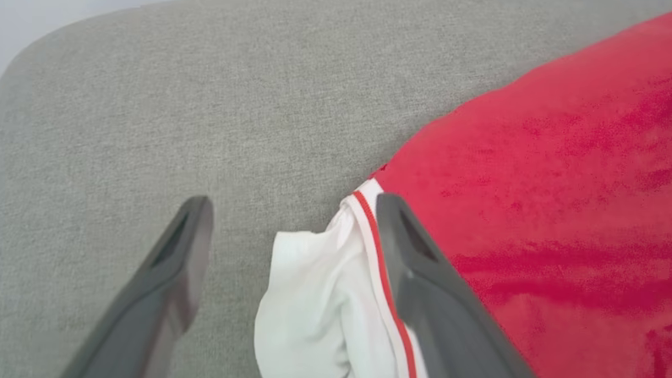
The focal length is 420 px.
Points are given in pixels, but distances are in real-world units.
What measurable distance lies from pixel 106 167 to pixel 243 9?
0.540 feet

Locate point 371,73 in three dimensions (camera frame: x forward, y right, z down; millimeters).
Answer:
(274, 24, -77)

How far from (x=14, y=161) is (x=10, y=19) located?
33.4 cm

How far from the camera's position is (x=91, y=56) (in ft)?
1.042

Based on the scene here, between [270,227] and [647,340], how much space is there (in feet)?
0.571

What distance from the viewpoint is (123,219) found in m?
0.240

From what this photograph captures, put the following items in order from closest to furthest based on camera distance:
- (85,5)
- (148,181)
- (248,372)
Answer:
(248,372) < (148,181) < (85,5)

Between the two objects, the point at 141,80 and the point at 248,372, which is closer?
the point at 248,372

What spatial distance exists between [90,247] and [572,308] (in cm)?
24.8

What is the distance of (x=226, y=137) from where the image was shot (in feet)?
0.849

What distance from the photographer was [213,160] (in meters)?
0.251

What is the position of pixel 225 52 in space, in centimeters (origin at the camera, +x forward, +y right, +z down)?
(29.8, -8.3, -10.3)

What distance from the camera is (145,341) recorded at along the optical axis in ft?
0.211

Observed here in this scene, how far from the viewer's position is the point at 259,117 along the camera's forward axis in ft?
0.864

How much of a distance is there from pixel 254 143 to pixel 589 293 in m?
0.187

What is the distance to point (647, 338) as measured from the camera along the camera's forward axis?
0.185 metres

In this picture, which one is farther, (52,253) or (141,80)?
(141,80)

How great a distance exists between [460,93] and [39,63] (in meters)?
0.343

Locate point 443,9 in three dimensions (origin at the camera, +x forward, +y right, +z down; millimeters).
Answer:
(302, 80, -133)

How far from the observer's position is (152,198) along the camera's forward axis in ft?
0.800

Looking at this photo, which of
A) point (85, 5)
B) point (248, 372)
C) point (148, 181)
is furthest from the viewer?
point (85, 5)

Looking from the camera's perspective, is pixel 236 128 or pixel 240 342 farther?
pixel 236 128

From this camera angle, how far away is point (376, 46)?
28.7cm
